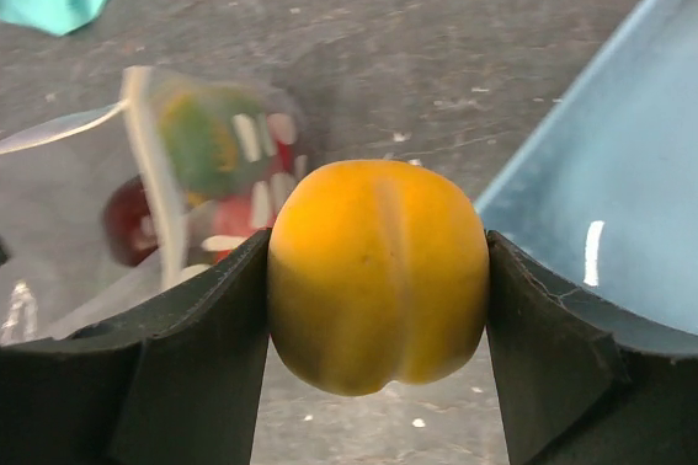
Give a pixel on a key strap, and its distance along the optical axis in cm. Not in the image
Give a pixel on the bag, and its distance along the optical axis in cm. (202, 169), 23.2cm
